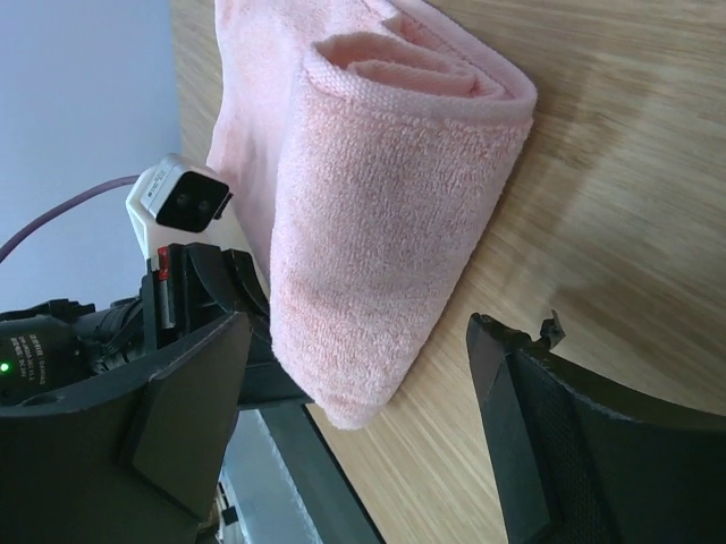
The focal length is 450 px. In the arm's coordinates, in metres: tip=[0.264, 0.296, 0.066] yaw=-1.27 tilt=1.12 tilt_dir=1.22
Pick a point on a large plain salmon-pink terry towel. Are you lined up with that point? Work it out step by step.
Large plain salmon-pink terry towel: at (371, 129)
Going straight down, the gripper lands at: (474, 296)
Error right in the picture ≈ 0.010 m (as if seen from straight overhead; perspective puts the point's pixel left of the landing spot)
Error up in the picture ≈ 0.063 m
Picture right, in the arm's axes = (cos(yaw), sin(yaw)) = (cos(-1.27), sin(-1.27)) = (0.296, -0.955)
Picture up, in the arm's axes = (-sin(yaw), cos(yaw)) = (0.955, 0.296)
Move = error right × picture right + error up × picture up = 0.010 × (0.296, -0.955) + 0.063 × (0.955, 0.296) = (0.063, 0.009) m
New position = tip + move = (0.264, 0.296) + (0.063, 0.009) = (0.327, 0.305) m
Distance to move = √(0.063² + 0.009²) = 0.064 m
Lined up (within 0.02 m)? 0.064 ≥ 0.02, so no
